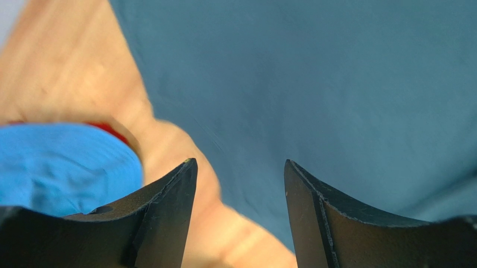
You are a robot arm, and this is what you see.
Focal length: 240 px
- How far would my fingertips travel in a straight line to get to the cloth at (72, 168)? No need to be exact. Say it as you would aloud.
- Twenty-five centimetres.
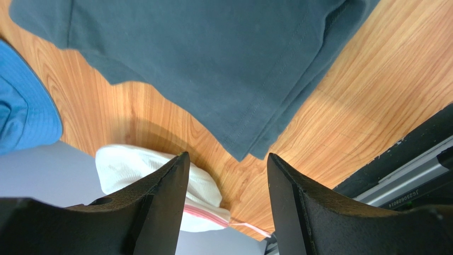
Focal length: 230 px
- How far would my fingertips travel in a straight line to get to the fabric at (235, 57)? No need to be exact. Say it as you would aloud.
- Eight centimetres.
